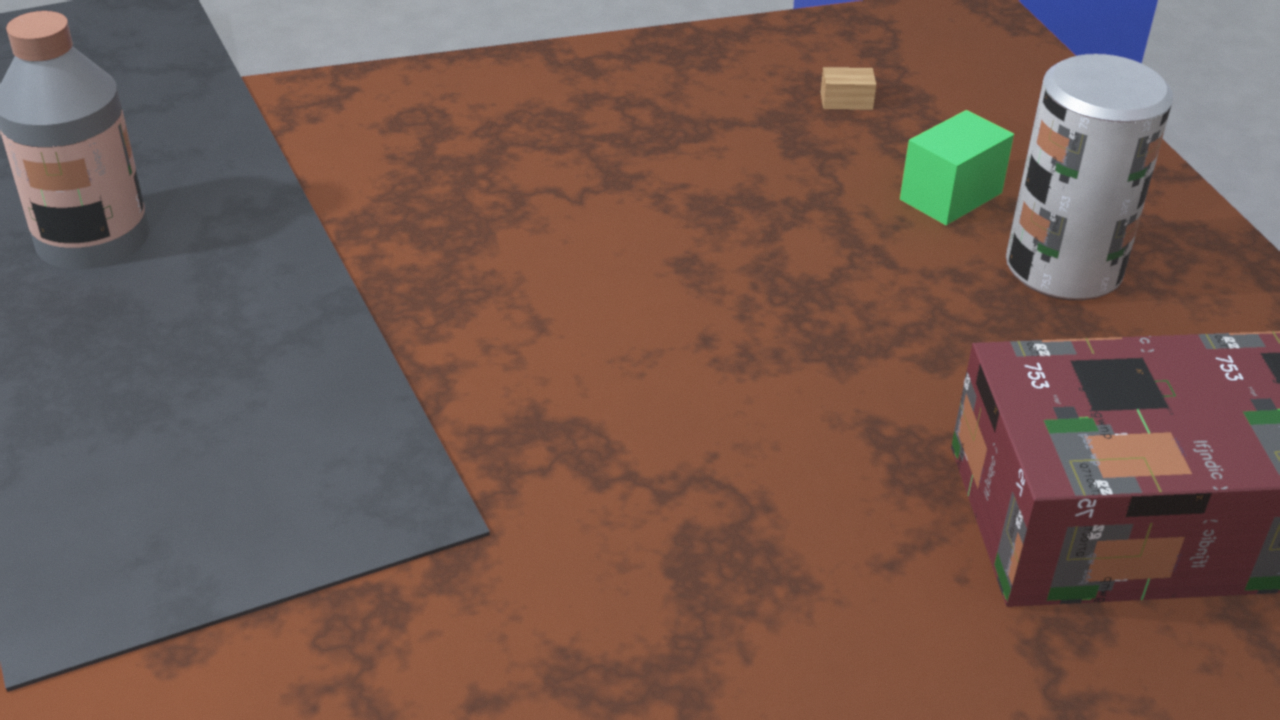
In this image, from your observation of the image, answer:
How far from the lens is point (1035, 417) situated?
665 millimetres

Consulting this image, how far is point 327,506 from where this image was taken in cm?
70.6

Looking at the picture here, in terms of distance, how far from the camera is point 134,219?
2.785 ft

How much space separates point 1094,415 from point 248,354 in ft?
1.393

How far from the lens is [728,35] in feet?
3.523

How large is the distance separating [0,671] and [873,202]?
546 millimetres

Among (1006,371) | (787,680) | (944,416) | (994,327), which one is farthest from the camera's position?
(994,327)

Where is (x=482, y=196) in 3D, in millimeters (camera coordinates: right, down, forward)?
(-95, -99, 912)

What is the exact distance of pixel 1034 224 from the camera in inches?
32.43

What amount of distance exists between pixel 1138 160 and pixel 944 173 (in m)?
0.127

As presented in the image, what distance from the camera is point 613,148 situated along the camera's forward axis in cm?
95.6

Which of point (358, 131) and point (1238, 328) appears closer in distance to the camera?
point (1238, 328)

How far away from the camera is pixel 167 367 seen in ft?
2.562

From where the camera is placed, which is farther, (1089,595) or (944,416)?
(944,416)

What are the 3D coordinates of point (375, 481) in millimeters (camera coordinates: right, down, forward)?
(-126, 58, 720)

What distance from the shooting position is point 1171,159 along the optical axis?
95.8 cm

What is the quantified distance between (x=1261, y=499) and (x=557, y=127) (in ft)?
1.662
